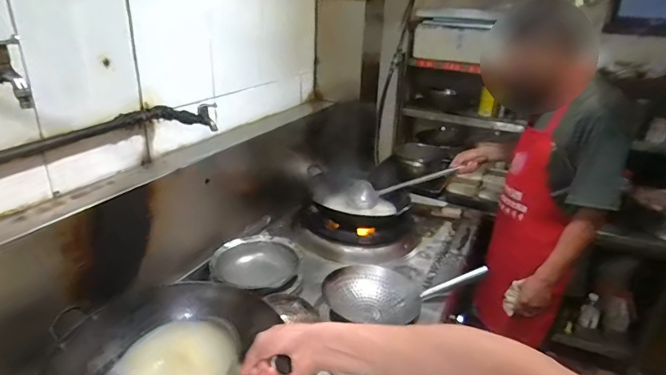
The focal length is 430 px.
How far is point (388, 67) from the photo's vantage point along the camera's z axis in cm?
278.6

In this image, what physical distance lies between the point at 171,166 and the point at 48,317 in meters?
0.532

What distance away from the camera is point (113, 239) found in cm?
104.3

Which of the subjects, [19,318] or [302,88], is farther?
[302,88]

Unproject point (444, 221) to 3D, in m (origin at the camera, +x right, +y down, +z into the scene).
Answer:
(0.530, 0.162, 2.054)

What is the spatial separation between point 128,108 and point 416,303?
1037mm

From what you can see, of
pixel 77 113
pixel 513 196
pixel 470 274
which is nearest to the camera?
pixel 77 113

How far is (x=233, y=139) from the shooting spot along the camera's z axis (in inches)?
64.39

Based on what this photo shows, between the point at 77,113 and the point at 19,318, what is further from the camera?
the point at 77,113

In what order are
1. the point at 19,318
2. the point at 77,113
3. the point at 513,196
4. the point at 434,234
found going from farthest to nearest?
the point at 434,234
the point at 513,196
the point at 77,113
the point at 19,318

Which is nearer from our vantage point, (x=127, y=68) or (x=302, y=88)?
(x=127, y=68)

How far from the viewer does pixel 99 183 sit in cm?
111.0

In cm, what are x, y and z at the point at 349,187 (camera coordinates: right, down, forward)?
(7.4, 0.1, 189.4)

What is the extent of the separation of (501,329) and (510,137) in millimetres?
1354

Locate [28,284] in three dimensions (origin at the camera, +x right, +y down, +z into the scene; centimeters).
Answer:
(-63.8, 20.3, 90.2)

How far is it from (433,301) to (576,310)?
4.510 feet

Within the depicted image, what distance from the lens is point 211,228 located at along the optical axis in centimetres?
158.4

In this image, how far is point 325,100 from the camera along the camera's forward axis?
2.220 meters

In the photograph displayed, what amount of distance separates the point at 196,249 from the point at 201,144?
370mm

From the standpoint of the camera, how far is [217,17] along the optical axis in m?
1.424

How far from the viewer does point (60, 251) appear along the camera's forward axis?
95.1 centimetres

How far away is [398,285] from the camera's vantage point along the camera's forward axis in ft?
4.570

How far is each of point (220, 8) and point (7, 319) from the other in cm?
106.1
